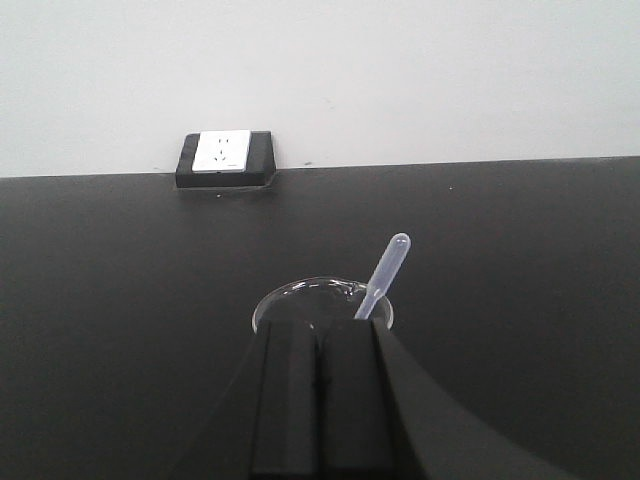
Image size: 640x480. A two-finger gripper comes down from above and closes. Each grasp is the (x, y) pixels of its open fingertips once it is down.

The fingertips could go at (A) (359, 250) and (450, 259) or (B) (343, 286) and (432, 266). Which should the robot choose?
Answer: B

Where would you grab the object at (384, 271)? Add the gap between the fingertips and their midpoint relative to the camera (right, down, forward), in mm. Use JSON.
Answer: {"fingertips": [[363, 286], [419, 272]], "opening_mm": 35, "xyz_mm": [40, 31, 275]}

